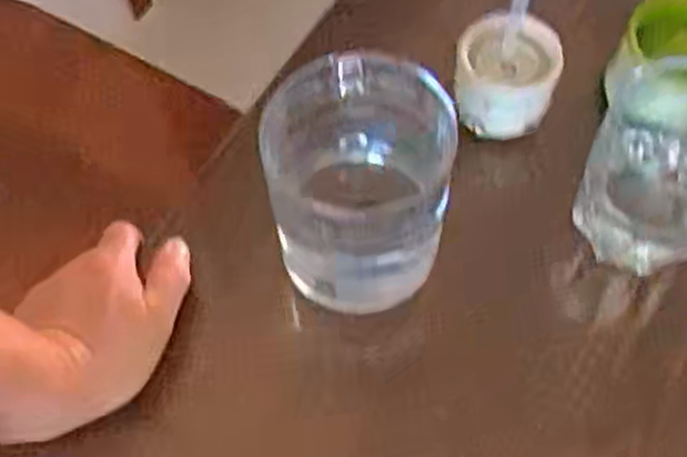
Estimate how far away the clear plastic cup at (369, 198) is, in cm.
42.6
